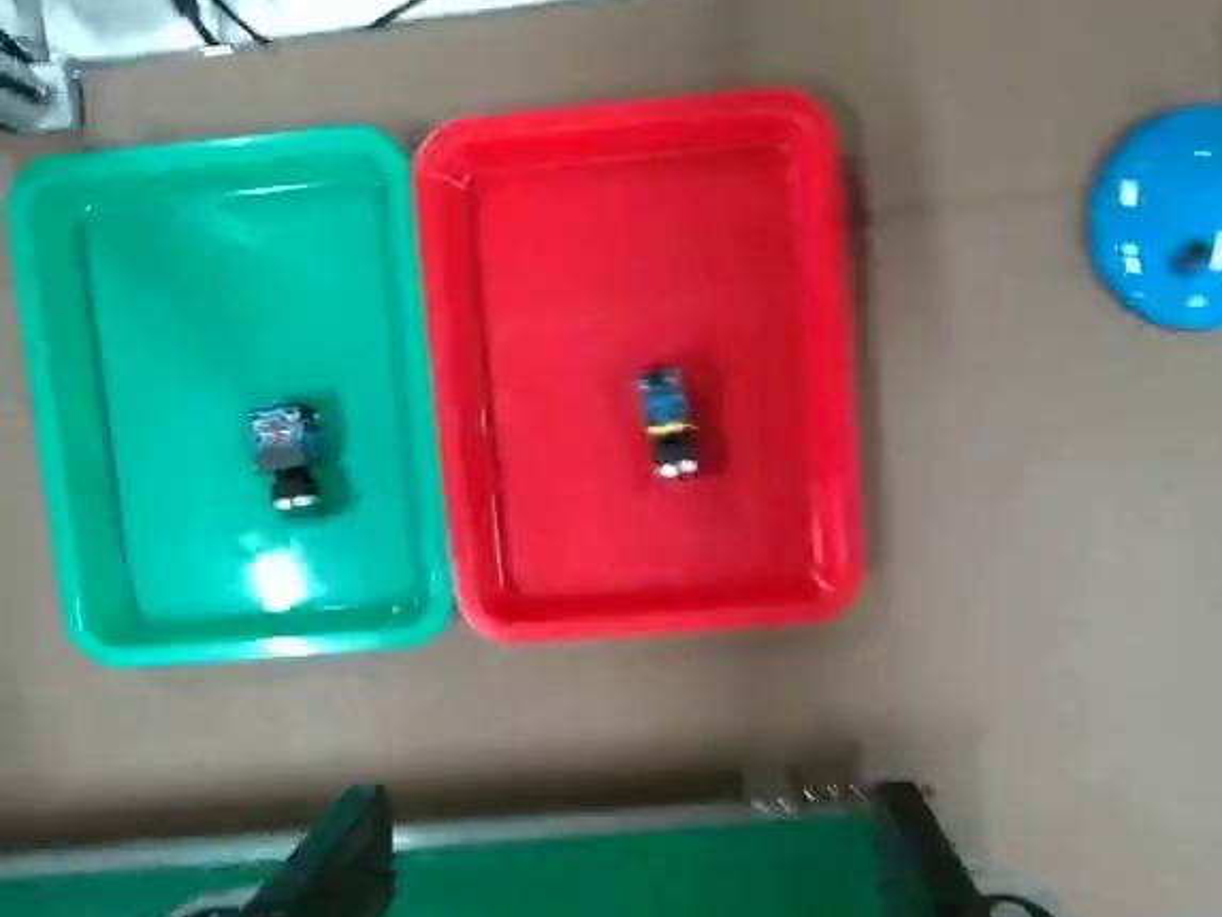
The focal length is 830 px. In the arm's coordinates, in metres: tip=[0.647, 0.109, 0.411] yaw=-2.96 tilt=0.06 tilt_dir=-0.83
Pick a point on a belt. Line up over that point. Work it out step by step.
Belt: pixel (598, 901)
Going straight down, the gripper lands at: (695, 543)
Offset right in the picture: about -0.061 m
Offset up in the picture: about -0.216 m
Picture right, in the arm's axes = (cos(yaw), sin(yaw)) = (cos(-2.96), sin(-2.96)) = (-0.984, -0.181)
Picture up, in the arm's axes = (-sin(yaw), cos(yaw)) = (0.181, -0.984)
Move = offset right * picture right + offset up * picture up = -0.061 * (-0.984, -0.181) + (-0.216) * (0.181, -0.984) = (0.021, 0.224) m
Target = tip + move = (0.647, 0.109) + (0.021, 0.224) = (0.668, 0.333) m
Length of the move = sqrt(0.021^2 + 0.224^2) = 0.225 m
Lined up before the move (within 0.02 m)? 0.225 >= 0.02, so no
